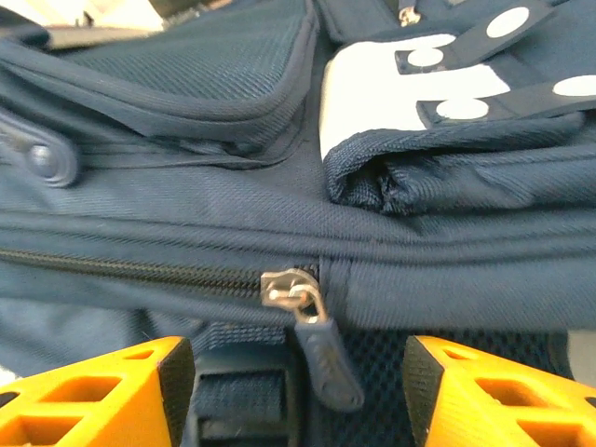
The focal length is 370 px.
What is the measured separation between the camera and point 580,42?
146 millimetres

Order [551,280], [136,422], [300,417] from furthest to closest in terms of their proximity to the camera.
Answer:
[300,417], [551,280], [136,422]

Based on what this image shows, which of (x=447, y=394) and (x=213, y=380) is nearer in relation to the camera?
(x=447, y=394)

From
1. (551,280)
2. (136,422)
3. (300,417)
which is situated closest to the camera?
(136,422)

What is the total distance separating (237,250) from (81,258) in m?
0.04

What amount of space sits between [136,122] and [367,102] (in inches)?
3.06

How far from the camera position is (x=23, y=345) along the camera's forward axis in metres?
0.13

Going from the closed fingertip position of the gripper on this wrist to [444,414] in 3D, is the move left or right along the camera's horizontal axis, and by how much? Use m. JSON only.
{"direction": "right", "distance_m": 0.028}

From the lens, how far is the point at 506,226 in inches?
3.50

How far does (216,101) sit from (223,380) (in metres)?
0.08

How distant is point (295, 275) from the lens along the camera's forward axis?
0.09 m

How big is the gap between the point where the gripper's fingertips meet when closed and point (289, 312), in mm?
11

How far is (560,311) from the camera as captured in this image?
86 millimetres

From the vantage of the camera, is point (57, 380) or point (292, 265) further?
point (292, 265)

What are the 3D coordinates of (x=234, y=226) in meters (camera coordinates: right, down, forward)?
(-0.015, 0.001, 0.092)

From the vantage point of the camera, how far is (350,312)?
0.298 ft

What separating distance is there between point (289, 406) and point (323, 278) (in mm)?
43

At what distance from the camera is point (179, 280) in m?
0.10

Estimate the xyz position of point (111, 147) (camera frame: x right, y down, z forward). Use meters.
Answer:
(-0.049, -0.020, 0.097)

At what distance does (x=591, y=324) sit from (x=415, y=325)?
4.1 cm

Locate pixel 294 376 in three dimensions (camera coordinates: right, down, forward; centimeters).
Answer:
(0.0, 4.6, 10.8)

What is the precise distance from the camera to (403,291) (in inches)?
3.51

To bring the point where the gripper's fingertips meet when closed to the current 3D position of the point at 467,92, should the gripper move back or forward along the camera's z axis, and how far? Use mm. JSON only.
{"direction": "forward", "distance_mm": 34}

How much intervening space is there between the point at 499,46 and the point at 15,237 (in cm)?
17.8

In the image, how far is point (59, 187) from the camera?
9.6 centimetres

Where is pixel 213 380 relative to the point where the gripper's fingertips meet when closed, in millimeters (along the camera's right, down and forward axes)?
(-25, 14, 16)

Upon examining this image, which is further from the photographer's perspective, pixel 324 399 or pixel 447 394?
pixel 324 399
